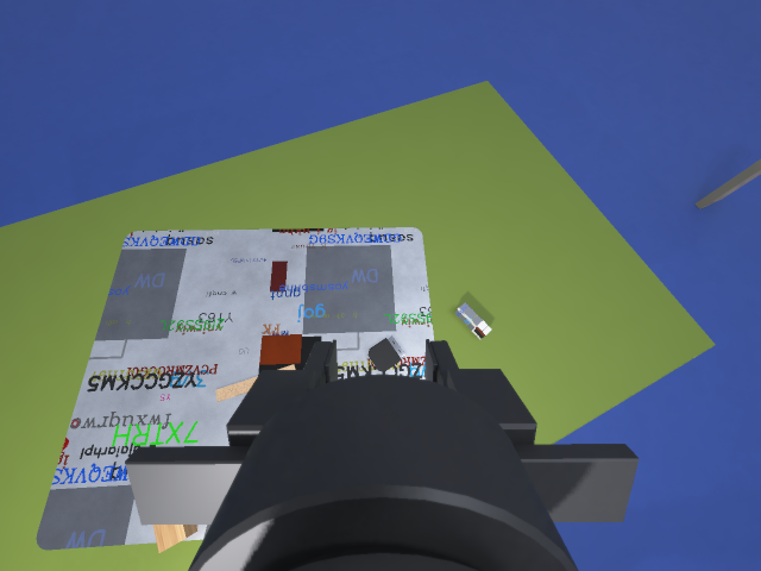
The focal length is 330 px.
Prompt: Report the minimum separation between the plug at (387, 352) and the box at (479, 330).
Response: 10 centimeters.

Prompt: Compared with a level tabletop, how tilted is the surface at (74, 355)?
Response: 0°.

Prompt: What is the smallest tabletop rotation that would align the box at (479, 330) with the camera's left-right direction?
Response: 50°.

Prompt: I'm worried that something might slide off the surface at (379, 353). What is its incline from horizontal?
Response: 1°.

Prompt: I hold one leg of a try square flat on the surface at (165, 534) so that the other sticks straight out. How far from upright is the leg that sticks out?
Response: 0°.

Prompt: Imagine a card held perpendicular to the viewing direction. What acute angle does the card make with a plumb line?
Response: 66°.

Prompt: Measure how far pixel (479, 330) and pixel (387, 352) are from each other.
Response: 14 centimeters.

